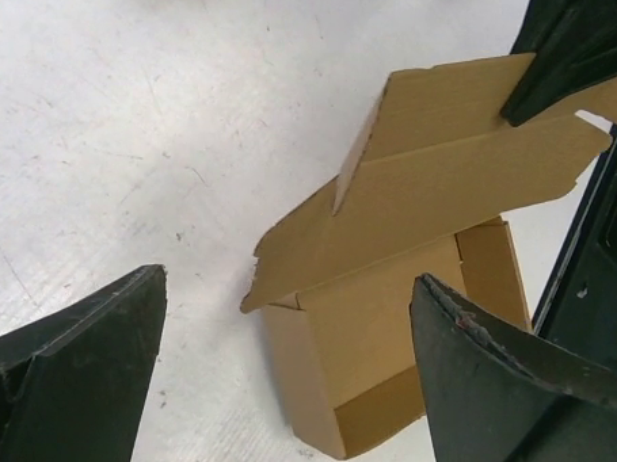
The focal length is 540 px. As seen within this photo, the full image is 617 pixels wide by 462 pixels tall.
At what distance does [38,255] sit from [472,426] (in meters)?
0.298

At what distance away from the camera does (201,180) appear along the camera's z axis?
373 millimetres

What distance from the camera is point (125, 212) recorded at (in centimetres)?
34.7

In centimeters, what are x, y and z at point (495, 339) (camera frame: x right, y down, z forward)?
(3.3, 1.9, 9.5)

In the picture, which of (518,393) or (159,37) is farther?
(159,37)

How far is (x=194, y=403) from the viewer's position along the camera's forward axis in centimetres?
33.4

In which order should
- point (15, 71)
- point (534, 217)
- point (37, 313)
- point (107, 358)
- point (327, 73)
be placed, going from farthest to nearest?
1. point (534, 217)
2. point (327, 73)
3. point (15, 71)
4. point (37, 313)
5. point (107, 358)

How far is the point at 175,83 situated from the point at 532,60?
0.821 ft

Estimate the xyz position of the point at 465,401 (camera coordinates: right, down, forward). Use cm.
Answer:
(2.9, 3.1, 9.8)

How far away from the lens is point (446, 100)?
0.217 m

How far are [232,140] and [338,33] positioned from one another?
14.7 cm

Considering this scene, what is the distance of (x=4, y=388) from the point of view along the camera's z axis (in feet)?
0.238

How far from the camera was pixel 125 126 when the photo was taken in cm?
36.2

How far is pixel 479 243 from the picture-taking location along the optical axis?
1.329 ft

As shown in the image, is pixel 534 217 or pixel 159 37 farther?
pixel 534 217

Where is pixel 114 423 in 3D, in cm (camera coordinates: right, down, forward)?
(-4.1, 4.1, 11.3)

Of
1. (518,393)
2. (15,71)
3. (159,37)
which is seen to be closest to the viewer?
(518,393)

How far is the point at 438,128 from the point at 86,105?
246 millimetres

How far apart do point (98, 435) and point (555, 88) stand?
225 millimetres

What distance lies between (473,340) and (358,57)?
40.0 cm

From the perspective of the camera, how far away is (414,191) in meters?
0.252

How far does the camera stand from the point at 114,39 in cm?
37.5
